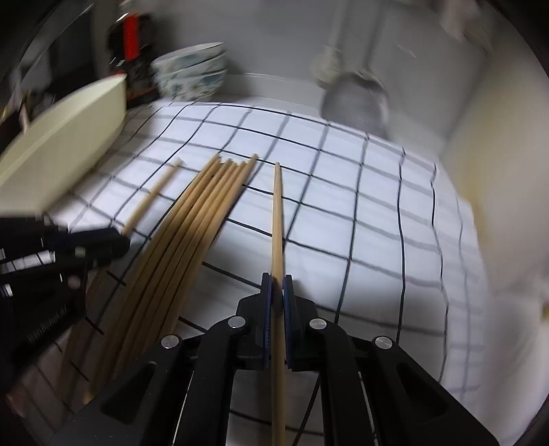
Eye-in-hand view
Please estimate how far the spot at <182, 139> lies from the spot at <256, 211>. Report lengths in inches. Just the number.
5.4

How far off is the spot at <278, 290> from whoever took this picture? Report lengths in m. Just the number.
0.123

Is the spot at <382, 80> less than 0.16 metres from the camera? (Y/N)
N

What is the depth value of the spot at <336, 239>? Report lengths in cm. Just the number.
15.1

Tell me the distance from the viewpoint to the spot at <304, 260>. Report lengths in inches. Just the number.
5.5

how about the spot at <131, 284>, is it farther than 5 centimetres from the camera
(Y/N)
Y

